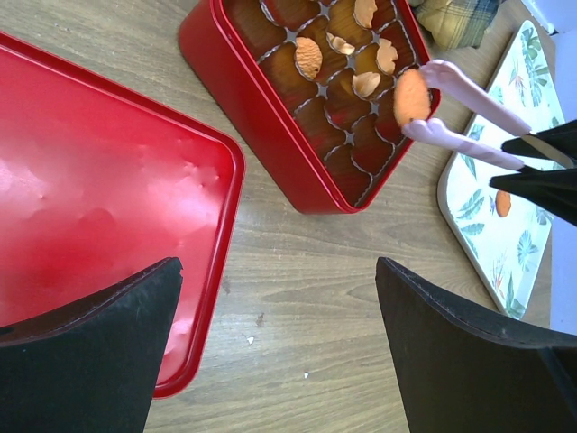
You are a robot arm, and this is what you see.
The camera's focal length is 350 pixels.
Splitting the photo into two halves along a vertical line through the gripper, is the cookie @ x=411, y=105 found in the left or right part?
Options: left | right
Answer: right
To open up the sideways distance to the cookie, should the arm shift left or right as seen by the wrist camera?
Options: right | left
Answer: left
